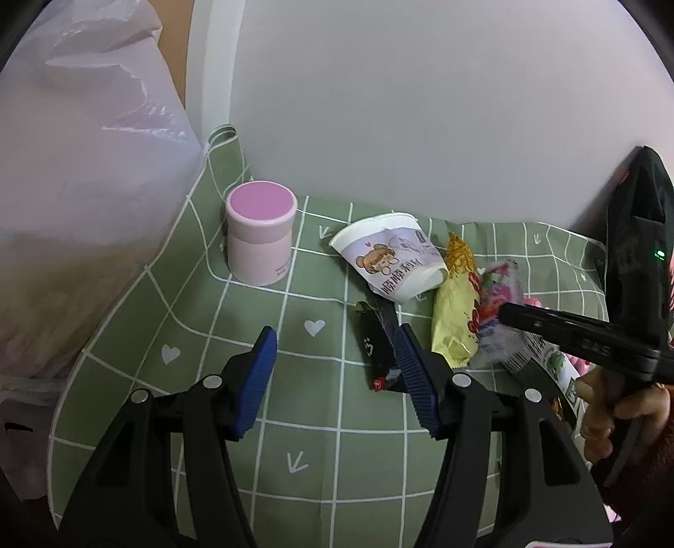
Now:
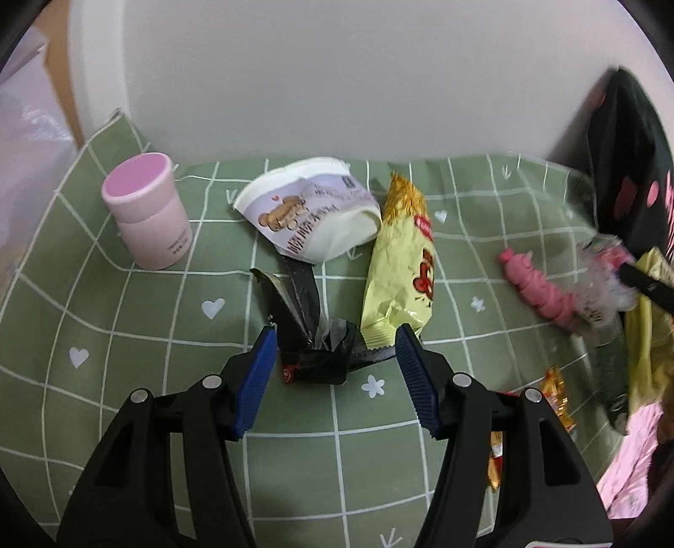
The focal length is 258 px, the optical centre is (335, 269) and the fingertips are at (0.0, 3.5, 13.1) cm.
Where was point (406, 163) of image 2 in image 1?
[460, 224]
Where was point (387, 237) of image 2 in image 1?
[449, 288]
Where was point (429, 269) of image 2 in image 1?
[477, 314]
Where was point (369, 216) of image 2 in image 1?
[442, 271]
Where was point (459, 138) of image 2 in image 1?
[506, 206]
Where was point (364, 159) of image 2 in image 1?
[428, 216]
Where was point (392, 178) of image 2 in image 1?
[451, 237]
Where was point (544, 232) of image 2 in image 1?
[560, 293]
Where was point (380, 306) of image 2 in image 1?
[444, 339]
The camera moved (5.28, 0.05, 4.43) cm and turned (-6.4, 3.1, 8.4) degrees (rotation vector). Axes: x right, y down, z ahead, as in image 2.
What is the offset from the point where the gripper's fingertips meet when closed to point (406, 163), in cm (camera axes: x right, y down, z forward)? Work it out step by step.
Same point in image 1: (460, 224)
Lens distortion: too large to triangulate
Estimated depth ~ 24.3 cm
Right of the camera ~ 7.4 cm
Down from the camera ~ -10.9 cm
From the fingertips = (right, down, depth) - fingertips = (7.4, -10.9, 24.3) - (0.0, 3.5, 13.1) = (7.4, -14.4, 11.2) cm
Between the fingers? no
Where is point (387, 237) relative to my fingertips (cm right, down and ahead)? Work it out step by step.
Same point in image 1: (449, 288)
Lens distortion: too large to triangulate
Estimated depth ~ 16.9 cm
Right of the camera = (x - centre x) * depth / focal length = (387 - 335) * 16.9 / 258 = 3.4 cm
Down from the camera = (y - centre y) * depth / focal length = (237 - 269) * 16.9 / 258 = -2.1 cm
From the fingertips = (right, down, depth) - fingertips = (3.4, -2.1, 16.9) - (0.0, 3.5, 13.1) = (3.4, -5.6, 3.8) cm
Between the fingers? no
